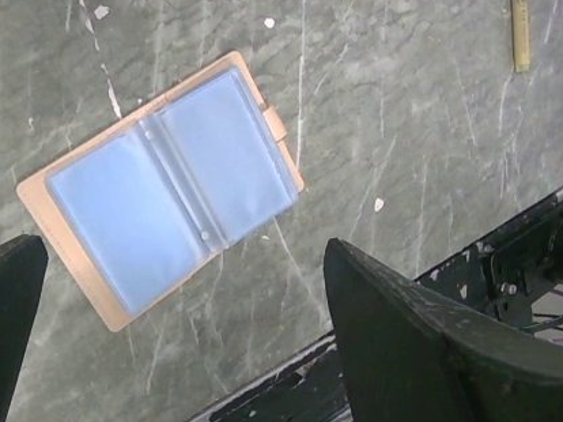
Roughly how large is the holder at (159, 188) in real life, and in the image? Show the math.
True size ~ 15.9 cm
Edges: (62, 261), (281, 121)
Apparent size = sqrt((281 - 62)**2 + (261 - 121)**2) = 260 px
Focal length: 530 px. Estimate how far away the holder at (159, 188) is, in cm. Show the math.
Depth = focal length * true size / apparent size = 530 * 15.9 / 260 = 32.4 cm
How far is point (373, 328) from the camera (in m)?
0.109
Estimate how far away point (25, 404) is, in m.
0.295
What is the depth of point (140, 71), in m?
0.311
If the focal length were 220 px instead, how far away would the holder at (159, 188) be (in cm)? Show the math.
Depth = focal length * true size / apparent size = 220 * 15.9 / 260 = 13.5 cm
